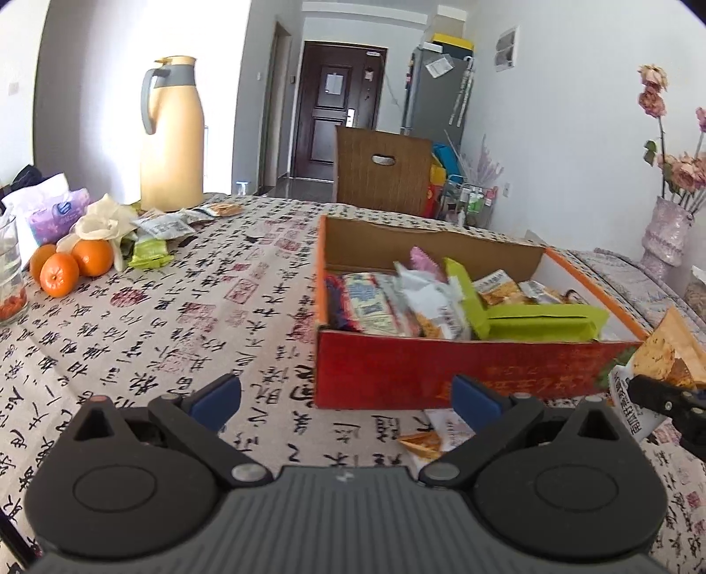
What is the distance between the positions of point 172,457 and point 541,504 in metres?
0.07

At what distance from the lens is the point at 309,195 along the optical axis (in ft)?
11.84

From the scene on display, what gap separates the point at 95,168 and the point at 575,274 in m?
3.70

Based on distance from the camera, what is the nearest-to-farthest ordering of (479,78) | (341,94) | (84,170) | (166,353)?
(166,353) → (479,78) → (84,170) → (341,94)

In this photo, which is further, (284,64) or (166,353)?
(284,64)

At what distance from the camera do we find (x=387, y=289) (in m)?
0.26

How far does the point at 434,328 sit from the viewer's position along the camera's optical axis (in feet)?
0.71

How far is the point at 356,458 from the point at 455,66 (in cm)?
319.7

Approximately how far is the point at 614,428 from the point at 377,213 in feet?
2.12

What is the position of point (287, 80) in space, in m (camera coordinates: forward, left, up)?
(3.454, 0.735, 2.686)

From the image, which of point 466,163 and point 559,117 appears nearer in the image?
point 559,117

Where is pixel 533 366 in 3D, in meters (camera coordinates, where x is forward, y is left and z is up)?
(0.209, -0.136, -0.051)

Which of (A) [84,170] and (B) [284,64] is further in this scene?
(B) [284,64]

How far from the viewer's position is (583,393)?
0.801ft

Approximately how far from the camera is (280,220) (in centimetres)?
55.2

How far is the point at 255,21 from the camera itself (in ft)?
6.63

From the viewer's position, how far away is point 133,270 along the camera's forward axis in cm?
34.8

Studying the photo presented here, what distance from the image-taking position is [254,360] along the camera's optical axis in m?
0.25

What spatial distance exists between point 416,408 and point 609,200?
1.18 meters

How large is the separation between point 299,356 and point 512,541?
23.5 centimetres

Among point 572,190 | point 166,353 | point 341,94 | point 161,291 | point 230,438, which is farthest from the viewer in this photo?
point 341,94

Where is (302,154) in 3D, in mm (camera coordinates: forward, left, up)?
(4350, 625, 1996)

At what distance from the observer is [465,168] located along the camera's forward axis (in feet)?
7.39
